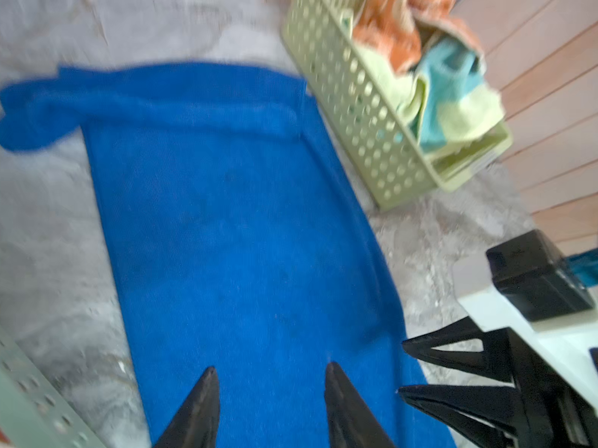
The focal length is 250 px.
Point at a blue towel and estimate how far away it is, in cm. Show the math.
Pixel: (254, 285)
Opposite edges: (123, 316), (361, 210)
Span in pixels = sqrt((361 - 123)^2 + (316 - 210)^2) = 261 px
Actual span ≈ 26.8 cm
Distance = focal length * actual span / span in pixels = 250 * 26.8 / 261 = 25.7 cm
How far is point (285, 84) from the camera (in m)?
0.308
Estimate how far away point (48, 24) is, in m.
0.236
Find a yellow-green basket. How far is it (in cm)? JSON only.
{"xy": [398, 173], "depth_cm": 28.7}
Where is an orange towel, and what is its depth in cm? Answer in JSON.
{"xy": [385, 29], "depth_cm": 34.2}
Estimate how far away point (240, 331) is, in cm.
22.5
